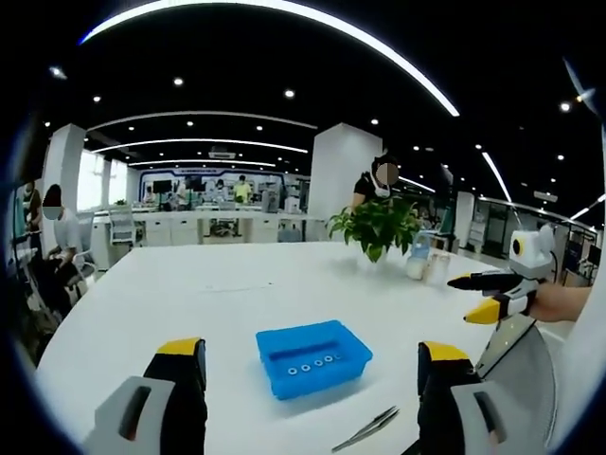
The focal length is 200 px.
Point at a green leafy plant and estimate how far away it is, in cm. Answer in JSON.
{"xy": [382, 225], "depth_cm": 71.2}
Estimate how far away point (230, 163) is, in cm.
476.7
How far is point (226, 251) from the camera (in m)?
0.93
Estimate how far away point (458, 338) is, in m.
0.37
